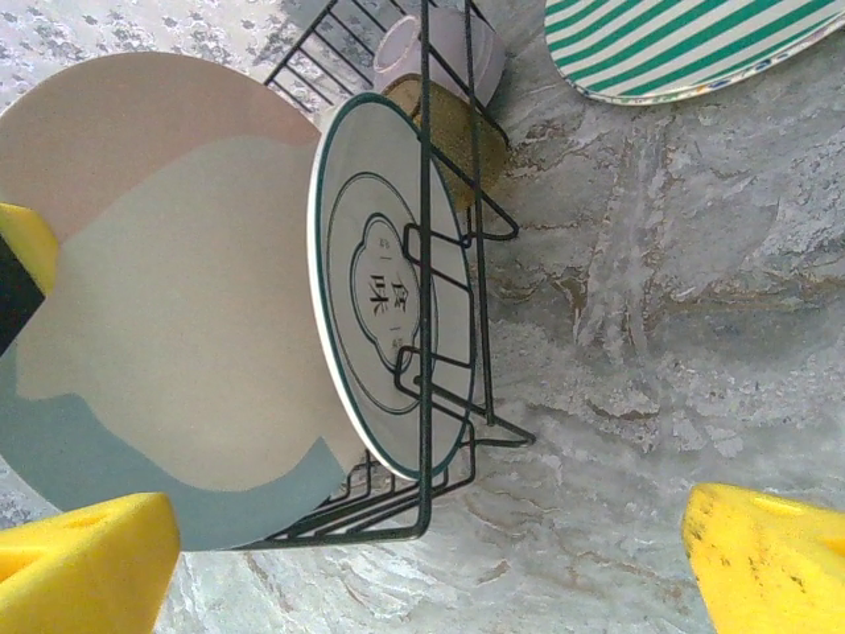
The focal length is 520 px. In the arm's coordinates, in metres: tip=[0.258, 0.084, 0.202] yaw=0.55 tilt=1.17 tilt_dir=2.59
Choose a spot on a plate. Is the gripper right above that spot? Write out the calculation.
Plate: at (626, 52)
Going straight down, the gripper lands at: (771, 562)
Offset right in the image ≈ 0.016 m, after correcting for the viewing angle (in raw pixels, the point is left of the landing spot)
Offset up in the image ≈ 0.290 m
Image right, in the arm's axes = (cos(yaw), sin(yaw)) = (cos(0.55), sin(0.55)) = (0.853, 0.523)
Image up, in the arm's axes = (-sin(yaw), cos(yaw)) = (-0.523, 0.853)
Move = offset right · image right + offset up · image up = 0.016 · (0.853, 0.523) + 0.290 · (-0.523, 0.853) = (-0.138, 0.256) m
Target = tip + move = (0.258, 0.084) + (-0.138, 0.256) = (0.120, 0.340) m
Length of the move = √((-0.138)² + 0.256²) = 0.291 m
Lined up (within 0.02 m)? 0.291 ≥ 0.02, so no
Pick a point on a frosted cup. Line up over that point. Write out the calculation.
Frosted cup: at (398, 60)
Going straight down, the gripper lands at: (771, 562)
Offset right in the image ≈ -0.116 m
Offset up in the image ≈ 0.349 m
Image right, in the arm's axes = (cos(yaw), sin(yaw)) = (cos(0.55), sin(0.55)) = (0.853, 0.523)
Image up, in the arm's axes = (-sin(yaw), cos(yaw)) = (-0.523, 0.853)
Move = offset right · image right + offset up · image up = -0.116 · (0.853, 0.523) + 0.349 · (-0.523, 0.853) = (-0.281, 0.237) m
Target = tip + move = (0.258, 0.084) + (-0.281, 0.237) = (-0.023, 0.321) m
Length of the move = √((-0.281)² + 0.237²) = 0.368 m
Lined up before the move (within 0.02 m)? 0.368 ≥ 0.02, so no
